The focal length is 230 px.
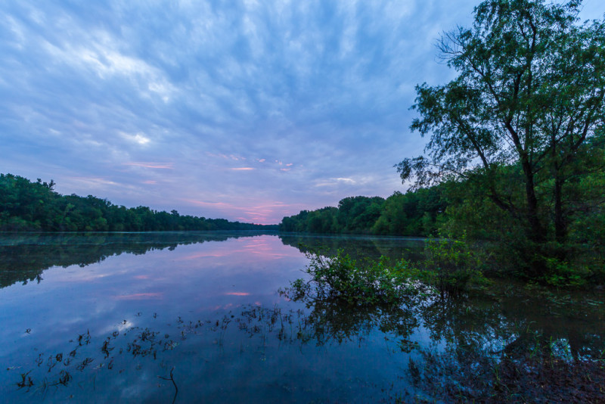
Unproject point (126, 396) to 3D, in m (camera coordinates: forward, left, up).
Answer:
(3.41, 2.56, -2.83)

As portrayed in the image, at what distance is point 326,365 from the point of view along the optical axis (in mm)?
4230

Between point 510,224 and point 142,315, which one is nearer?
point 142,315

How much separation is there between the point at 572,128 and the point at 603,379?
35.9 ft

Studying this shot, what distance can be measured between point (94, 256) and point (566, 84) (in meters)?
29.4

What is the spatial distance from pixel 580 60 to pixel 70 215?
3907 inches

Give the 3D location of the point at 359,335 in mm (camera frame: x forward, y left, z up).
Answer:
(5453, -1327, -3102)

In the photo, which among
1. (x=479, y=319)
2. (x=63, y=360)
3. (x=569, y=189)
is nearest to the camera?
(x=63, y=360)

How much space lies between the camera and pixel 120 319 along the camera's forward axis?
634 cm

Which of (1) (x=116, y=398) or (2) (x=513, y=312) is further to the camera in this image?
(2) (x=513, y=312)

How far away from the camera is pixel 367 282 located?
8047 millimetres

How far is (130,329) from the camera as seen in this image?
5699 mm

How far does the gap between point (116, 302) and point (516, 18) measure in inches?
802

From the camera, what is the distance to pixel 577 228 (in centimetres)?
1004

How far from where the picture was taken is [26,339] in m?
5.09

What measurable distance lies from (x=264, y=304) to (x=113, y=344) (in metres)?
4.00

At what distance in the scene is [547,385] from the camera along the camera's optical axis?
11.4 feet

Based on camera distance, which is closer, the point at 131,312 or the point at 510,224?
the point at 131,312

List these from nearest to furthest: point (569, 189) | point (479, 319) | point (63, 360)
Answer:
point (63, 360) → point (479, 319) → point (569, 189)

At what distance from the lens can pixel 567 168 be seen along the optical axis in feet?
31.6

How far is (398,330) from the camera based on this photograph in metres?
5.71

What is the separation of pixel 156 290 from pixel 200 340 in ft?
17.7

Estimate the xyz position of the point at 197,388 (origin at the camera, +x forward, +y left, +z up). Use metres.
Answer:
(3.61, 1.61, -2.87)
